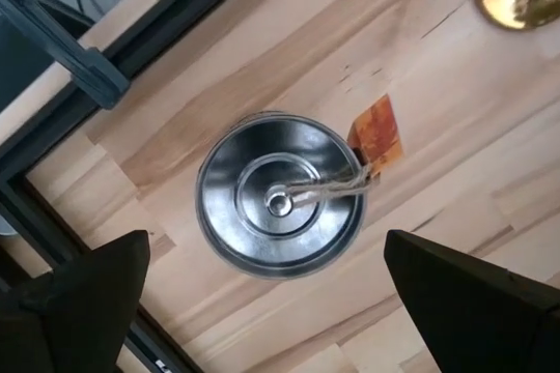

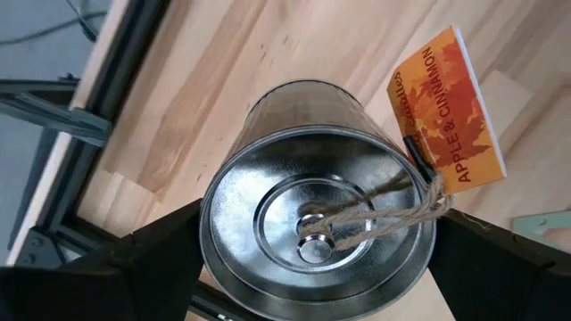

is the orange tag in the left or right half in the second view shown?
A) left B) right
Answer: B) right
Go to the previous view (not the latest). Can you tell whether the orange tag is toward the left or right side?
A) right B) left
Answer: A) right
